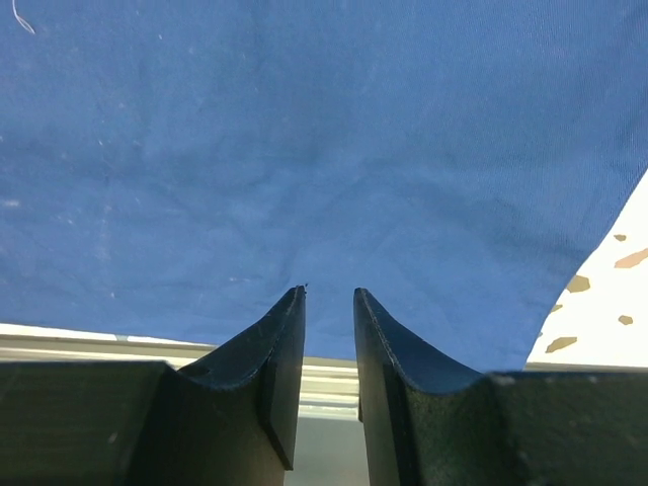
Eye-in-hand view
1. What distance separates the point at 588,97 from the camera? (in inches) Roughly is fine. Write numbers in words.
seven inches
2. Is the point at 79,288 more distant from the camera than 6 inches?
yes
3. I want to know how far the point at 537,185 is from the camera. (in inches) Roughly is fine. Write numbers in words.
eight inches
